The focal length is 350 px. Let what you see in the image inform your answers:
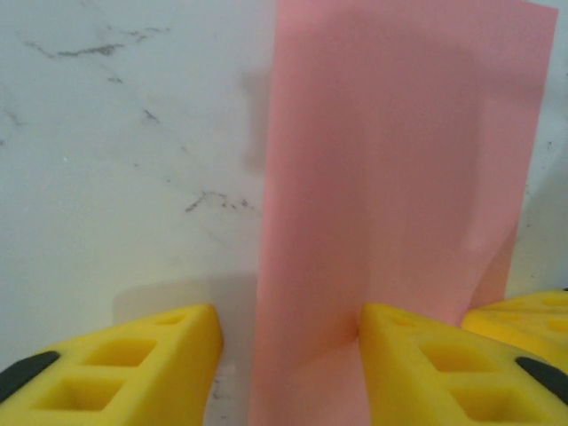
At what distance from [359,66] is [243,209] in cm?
4.9

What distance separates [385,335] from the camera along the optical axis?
73 millimetres

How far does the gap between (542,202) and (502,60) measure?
51 mm

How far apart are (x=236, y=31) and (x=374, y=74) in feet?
0.125

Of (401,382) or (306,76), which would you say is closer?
(401,382)

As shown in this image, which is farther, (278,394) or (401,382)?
(278,394)

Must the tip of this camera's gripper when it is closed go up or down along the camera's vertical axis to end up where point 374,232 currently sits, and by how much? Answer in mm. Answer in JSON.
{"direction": "up", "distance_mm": 23}

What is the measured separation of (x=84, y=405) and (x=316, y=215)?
0.065m

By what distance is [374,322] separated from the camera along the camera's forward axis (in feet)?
0.266

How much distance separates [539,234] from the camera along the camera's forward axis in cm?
12.1

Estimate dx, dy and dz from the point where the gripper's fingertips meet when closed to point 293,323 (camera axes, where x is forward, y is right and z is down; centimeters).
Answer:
(0.3, 0.2, 0.2)

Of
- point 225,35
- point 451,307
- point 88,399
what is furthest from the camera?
point 451,307

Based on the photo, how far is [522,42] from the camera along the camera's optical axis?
106mm

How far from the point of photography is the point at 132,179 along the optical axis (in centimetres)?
8.0

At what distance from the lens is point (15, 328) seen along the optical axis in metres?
0.078

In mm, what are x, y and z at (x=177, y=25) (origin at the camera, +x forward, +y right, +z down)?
(78, -24, -42)

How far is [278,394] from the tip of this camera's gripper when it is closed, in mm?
24

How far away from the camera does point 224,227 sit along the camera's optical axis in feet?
0.290

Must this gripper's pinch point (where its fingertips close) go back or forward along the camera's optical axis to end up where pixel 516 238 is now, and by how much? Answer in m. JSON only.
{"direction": "forward", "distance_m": 0.023}

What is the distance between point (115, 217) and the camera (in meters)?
0.081

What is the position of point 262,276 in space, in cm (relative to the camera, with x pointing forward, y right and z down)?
(9.3, -0.6, 1.7)

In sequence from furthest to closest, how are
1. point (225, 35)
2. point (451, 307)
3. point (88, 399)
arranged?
point (451, 307)
point (225, 35)
point (88, 399)

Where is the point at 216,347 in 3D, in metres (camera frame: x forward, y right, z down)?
(0.094, -0.018, 0.037)

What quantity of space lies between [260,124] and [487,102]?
0.072 metres

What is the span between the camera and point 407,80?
0.097 meters

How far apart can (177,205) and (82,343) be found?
1.38 inches

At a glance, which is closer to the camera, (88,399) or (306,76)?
(88,399)
